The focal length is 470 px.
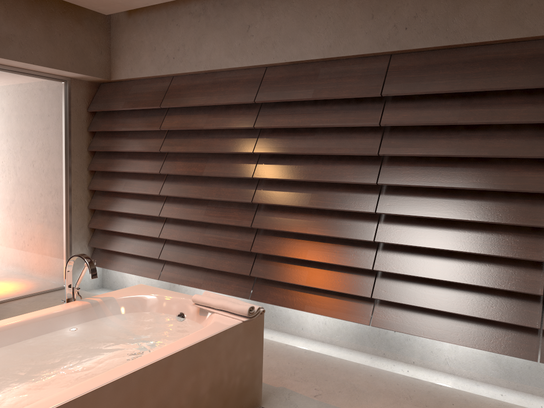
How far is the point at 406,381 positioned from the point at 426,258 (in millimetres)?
750

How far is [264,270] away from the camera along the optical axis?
360 centimetres

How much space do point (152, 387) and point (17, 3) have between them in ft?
11.0

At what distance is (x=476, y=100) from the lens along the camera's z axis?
9.14 feet

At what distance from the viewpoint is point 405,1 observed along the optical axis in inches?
117

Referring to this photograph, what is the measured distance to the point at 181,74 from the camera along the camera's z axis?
13.3ft

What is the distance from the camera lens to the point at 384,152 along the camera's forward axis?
3.02 metres

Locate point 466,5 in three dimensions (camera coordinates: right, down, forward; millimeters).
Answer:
(1149, -1174, 2788)

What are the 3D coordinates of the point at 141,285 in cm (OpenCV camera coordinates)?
(-79, 49, 284)

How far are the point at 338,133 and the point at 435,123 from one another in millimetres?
676

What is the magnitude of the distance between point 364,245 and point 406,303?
1.54 feet

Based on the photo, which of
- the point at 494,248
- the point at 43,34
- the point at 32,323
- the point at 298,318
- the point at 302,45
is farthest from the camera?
the point at 43,34

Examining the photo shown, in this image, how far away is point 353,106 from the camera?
3195 millimetres

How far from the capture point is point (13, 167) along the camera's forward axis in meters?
4.04

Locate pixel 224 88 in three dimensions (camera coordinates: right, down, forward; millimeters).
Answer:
(-380, -923, 3763)

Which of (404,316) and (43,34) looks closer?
(404,316)

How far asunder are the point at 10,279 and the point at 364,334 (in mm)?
3031

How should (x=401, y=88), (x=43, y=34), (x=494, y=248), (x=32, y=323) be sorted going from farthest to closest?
1. (x=43, y=34)
2. (x=401, y=88)
3. (x=494, y=248)
4. (x=32, y=323)

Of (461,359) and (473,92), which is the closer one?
(473,92)

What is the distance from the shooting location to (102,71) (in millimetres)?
4396

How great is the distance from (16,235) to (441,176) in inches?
138

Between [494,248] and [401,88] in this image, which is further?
[401,88]

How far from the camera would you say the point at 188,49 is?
395cm
